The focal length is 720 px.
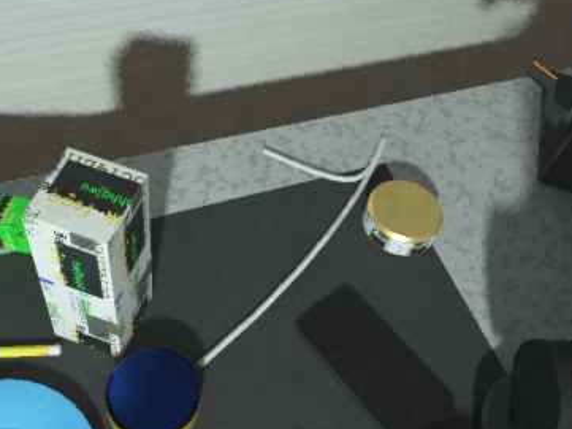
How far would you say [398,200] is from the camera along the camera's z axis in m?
0.807

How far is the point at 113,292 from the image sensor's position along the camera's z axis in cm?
58.8

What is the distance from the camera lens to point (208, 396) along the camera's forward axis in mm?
689

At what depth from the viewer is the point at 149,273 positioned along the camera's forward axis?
0.692 meters

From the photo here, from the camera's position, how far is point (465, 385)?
0.731m

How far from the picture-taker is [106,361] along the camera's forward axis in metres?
0.695

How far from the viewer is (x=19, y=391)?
0.653 meters
